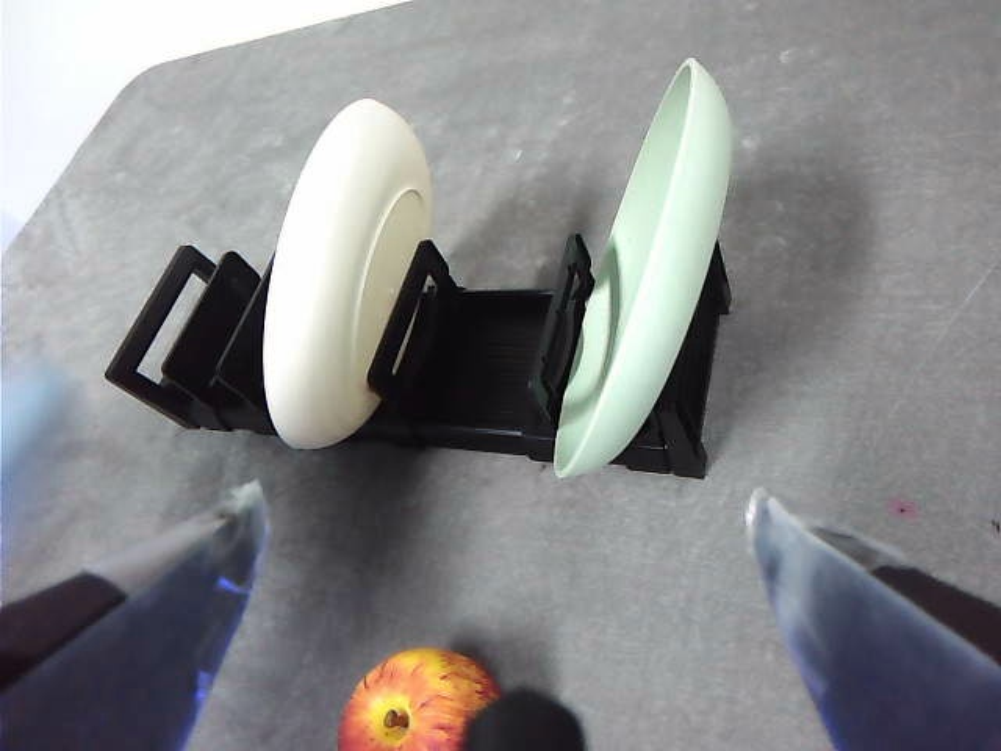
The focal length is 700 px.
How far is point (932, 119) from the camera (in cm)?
43.2
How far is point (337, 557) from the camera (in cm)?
43.4
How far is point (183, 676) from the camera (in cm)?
10.2
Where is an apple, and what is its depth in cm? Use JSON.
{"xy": [419, 698], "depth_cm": 30.2}
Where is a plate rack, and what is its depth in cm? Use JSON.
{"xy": [471, 368], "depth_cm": 46.9}
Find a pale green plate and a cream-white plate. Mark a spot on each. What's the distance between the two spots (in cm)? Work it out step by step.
Pale green plate: at (657, 258), depth ≈ 24.7 cm
Cream-white plate: at (346, 288), depth ≈ 33.0 cm
Gap in the image plane ≈ 12.9 cm
Depth gap = 33.0 - 24.7 = 8.3 cm
Distance = √(gap in the image plane² + depth gap²) = √(12.9² + 8.3²) = 15.3 cm
